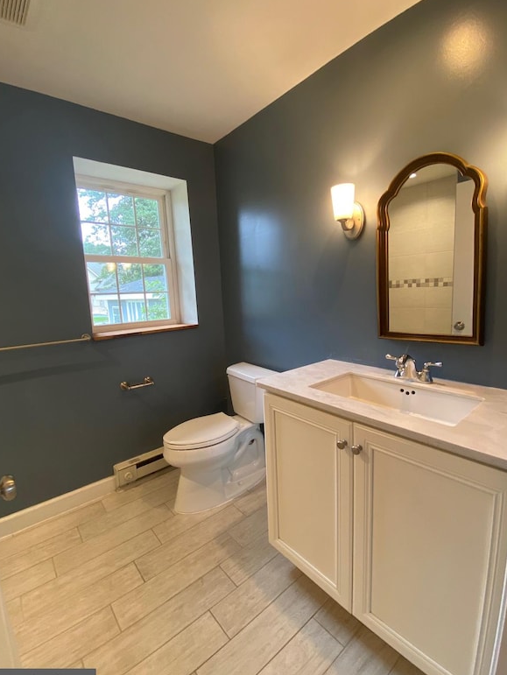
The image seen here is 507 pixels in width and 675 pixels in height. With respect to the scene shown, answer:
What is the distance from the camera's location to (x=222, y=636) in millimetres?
1213

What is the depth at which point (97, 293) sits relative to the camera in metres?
2.17

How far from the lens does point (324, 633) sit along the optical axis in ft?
3.97

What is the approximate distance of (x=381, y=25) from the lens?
4.44ft

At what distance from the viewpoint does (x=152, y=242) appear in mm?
2433

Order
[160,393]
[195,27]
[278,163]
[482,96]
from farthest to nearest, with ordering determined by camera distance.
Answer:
[160,393] → [278,163] → [195,27] → [482,96]

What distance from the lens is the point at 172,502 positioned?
199 centimetres

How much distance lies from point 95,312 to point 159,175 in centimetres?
105

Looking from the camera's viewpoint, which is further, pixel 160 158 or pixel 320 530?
pixel 160 158

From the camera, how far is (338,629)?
122cm

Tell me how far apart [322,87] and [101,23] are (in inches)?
40.7

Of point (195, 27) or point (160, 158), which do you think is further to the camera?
point (160, 158)

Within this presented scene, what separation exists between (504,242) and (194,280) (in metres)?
1.87

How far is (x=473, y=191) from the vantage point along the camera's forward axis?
1181 millimetres

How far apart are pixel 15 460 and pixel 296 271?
1.93 metres

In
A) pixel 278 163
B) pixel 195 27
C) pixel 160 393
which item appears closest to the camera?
pixel 195 27

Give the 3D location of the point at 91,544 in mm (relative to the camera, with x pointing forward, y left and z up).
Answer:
(1708, 869, -1108)

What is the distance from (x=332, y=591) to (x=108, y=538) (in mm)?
1221

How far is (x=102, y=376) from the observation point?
6.71 feet

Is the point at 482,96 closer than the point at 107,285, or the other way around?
the point at 482,96

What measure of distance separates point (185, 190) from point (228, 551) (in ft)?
7.52

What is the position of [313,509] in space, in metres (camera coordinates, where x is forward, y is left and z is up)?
(1.25, -0.24, -0.68)

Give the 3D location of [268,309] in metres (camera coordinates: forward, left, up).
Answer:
(2.16, -0.10, 0.19)
